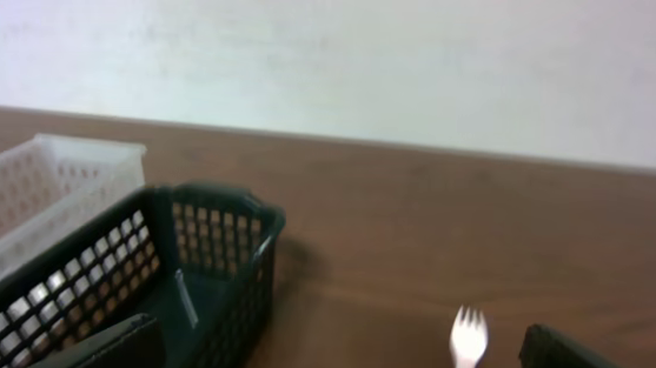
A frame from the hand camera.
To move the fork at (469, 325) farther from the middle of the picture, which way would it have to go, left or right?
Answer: right
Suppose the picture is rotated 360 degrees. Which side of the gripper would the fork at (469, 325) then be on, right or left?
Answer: right
